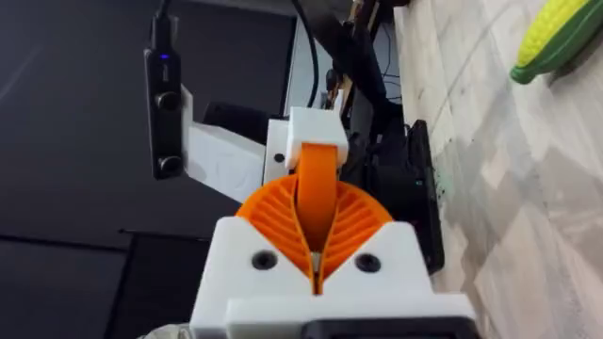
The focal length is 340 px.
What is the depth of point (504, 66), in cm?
30.9
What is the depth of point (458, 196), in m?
0.36
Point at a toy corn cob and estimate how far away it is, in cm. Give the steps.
Pixel: (561, 38)
Opposite edges: (534, 20), (575, 56)
Span in pixels = √((575 − 534)² + (56 − 20)²) = 55 px
True span ≈ 3.4 cm
Depth = focal length × true span / span in pixels = 340 × 3.4 / 55 = 21.0 cm
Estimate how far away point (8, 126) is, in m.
2.61
